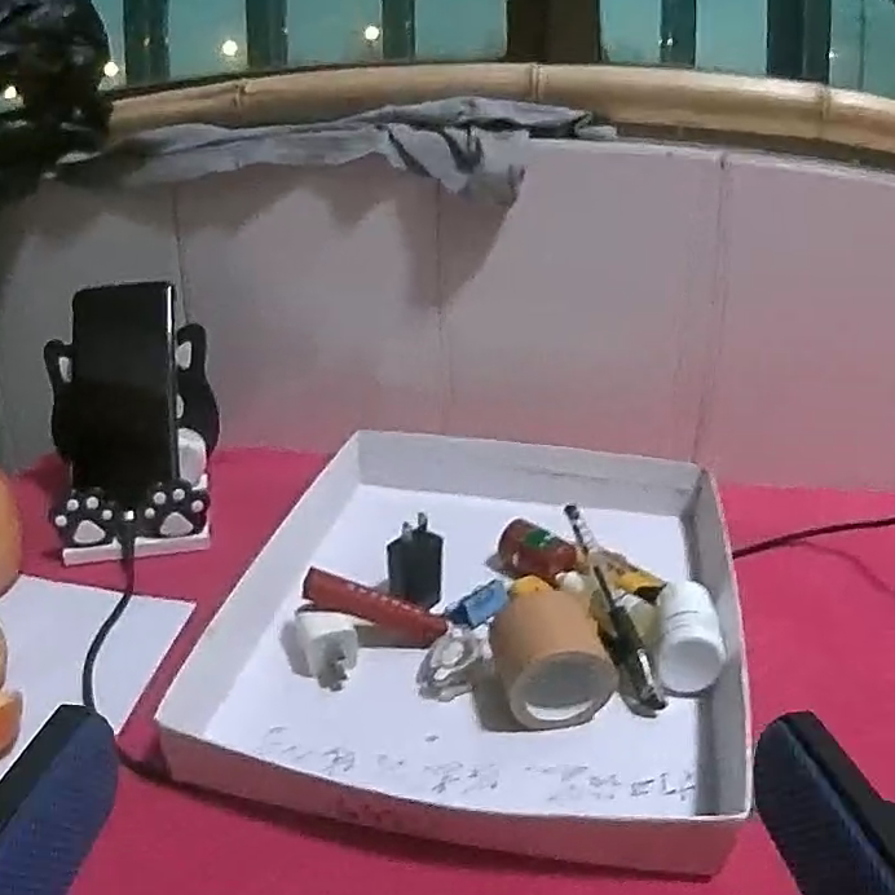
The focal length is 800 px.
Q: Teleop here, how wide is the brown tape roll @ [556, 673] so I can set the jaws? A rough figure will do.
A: 5 centimetres
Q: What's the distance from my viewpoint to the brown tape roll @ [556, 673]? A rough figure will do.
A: 36 centimetres
